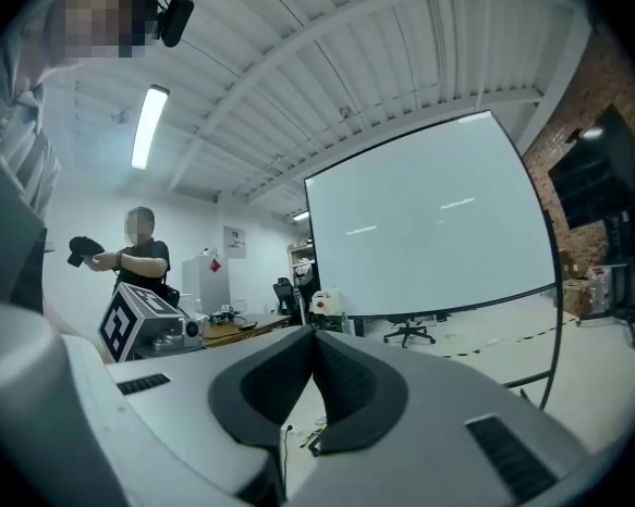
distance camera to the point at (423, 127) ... 0.597 meters.
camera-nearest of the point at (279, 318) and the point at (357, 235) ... The point at (357, 235).
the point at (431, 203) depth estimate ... 0.601 meters.
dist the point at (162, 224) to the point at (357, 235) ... 2.740 meters.
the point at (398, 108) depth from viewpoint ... 1.448 meters.
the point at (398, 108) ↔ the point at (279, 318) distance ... 2.613 meters.
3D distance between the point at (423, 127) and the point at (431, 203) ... 0.400 meters.
